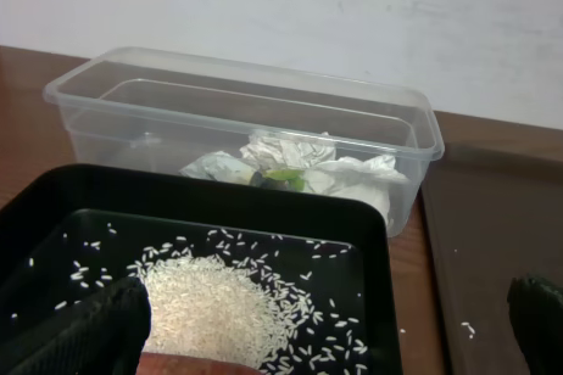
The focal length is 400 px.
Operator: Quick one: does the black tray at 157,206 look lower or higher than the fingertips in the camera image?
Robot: higher
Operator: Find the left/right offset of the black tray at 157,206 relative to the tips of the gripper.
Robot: 0.14 m left
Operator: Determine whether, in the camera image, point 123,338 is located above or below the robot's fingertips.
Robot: below
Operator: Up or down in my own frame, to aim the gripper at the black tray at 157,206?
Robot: down
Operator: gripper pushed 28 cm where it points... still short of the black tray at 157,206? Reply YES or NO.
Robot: NO
